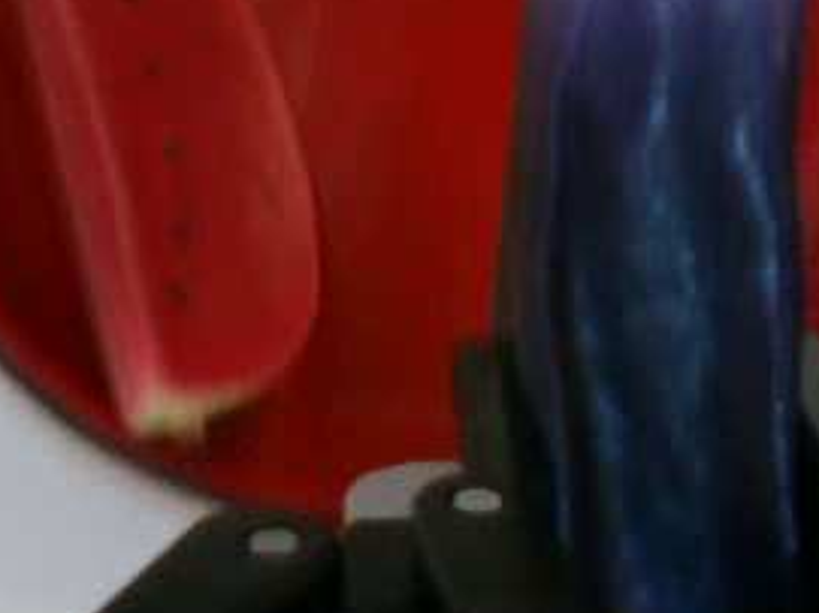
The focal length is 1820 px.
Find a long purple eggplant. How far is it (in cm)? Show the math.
Position in the image: (648, 276)
Edge pixels: (519, 86), (800, 88)
Span in pixels = √((800 - 519)² + (88 - 86)²) = 281 px
True span ≈ 2.4 cm
Distance = focal length · true span / span in pixels = 1820 · 2.4 / 281 = 15.5 cm
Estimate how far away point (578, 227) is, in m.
0.154
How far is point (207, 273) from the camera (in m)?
0.344
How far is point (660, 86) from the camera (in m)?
0.152
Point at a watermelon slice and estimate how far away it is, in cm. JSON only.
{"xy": [170, 125], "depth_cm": 35.9}
